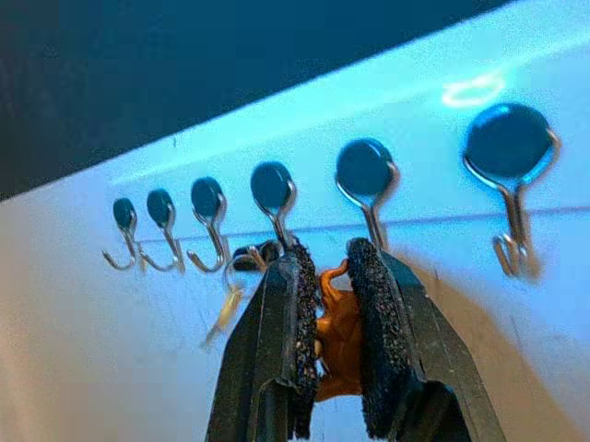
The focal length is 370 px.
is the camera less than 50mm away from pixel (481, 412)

No

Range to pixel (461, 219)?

Approximately 10.1cm.

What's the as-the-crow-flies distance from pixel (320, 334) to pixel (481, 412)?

Just about 4.0cm.

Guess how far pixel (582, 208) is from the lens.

Its depth is about 8.4cm.

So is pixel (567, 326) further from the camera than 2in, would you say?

Yes

